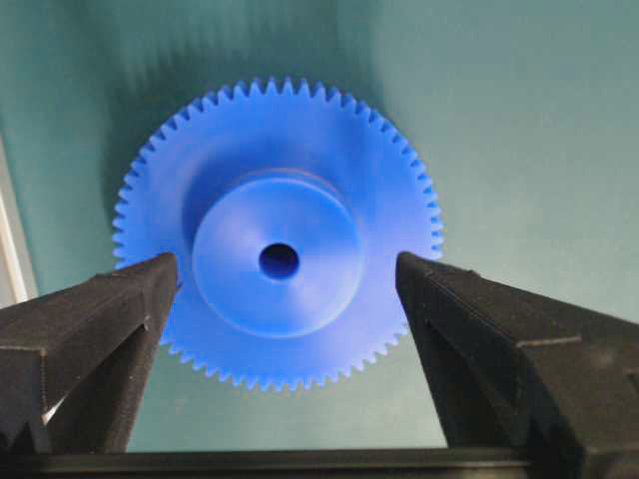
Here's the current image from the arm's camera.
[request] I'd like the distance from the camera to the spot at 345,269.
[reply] 20 cm
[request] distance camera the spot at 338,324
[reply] 21 cm
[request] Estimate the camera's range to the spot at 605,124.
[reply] 21 cm
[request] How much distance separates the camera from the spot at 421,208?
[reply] 20 cm
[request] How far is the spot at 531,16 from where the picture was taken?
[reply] 19 cm
